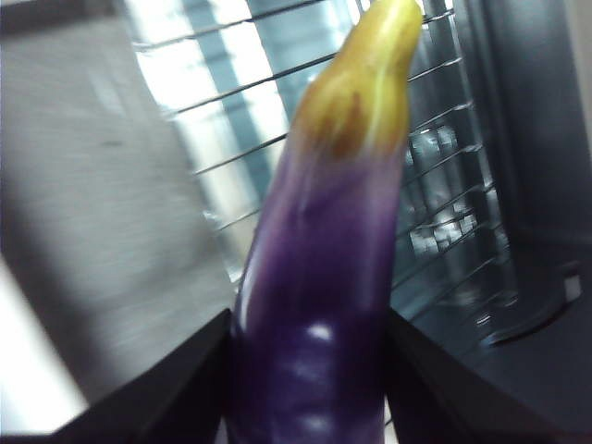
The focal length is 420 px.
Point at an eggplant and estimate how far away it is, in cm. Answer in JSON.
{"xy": [319, 305], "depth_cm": 8.7}
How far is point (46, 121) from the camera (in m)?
0.20
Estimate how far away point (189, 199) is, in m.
0.24
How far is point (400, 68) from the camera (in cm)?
8.9
